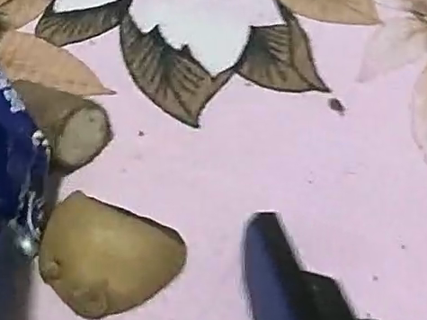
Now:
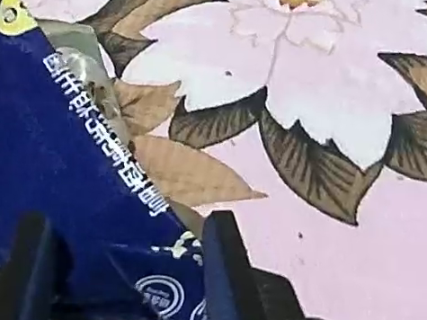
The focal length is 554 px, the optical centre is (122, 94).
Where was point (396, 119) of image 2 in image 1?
[254, 30]
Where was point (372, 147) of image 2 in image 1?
[225, 55]
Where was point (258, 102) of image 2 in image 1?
[122, 7]
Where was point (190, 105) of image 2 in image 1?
[58, 7]
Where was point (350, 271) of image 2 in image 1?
[185, 168]
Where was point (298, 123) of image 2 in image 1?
[156, 28]
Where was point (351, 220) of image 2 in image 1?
[193, 122]
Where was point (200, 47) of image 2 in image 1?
out of view
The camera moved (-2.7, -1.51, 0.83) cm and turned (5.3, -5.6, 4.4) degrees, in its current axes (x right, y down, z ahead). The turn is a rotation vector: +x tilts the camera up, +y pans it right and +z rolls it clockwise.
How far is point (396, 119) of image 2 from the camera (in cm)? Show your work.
Same point in image 1: (254, 30)
Lens distortion: too large to triangulate
Depth by eye: about 14.8 cm
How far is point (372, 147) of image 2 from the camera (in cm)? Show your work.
Same point in image 1: (225, 55)
Lens distortion: too large to triangulate
Depth by eye: about 14.7 cm
